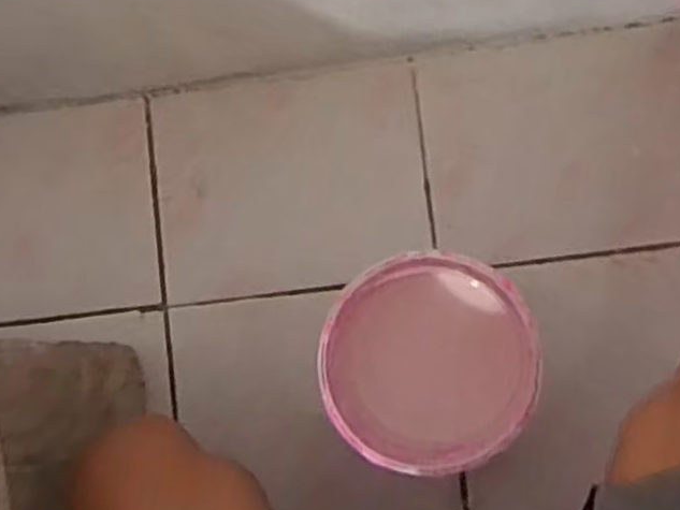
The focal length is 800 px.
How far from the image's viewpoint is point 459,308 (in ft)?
2.737

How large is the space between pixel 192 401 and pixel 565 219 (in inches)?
17.63

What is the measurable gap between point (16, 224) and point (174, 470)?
461mm

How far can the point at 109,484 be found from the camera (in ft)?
1.944

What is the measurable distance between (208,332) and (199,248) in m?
0.094

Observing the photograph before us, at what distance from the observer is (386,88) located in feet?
2.865

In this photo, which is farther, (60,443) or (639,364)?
(639,364)

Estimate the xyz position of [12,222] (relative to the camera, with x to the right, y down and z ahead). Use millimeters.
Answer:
(-377, -37, 940)

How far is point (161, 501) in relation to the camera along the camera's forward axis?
23.51 inches

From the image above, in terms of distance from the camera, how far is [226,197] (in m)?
0.896

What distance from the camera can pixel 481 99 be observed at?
840 mm

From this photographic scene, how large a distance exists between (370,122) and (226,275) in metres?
0.232

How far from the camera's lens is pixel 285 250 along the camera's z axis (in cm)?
89.3

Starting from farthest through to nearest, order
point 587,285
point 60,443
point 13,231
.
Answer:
point 13,231, point 587,285, point 60,443

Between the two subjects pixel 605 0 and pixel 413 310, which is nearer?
pixel 605 0

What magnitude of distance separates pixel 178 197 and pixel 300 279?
0.533 ft

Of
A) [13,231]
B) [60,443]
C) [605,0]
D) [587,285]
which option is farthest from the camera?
[13,231]

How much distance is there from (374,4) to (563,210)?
293 millimetres

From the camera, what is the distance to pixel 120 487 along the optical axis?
594 mm

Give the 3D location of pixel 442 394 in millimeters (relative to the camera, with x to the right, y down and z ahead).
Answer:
(109, 149, 839)

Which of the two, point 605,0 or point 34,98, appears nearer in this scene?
point 605,0

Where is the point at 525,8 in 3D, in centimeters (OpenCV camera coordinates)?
(18.0, -23.9, 76.8)

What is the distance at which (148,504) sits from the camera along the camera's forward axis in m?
0.595
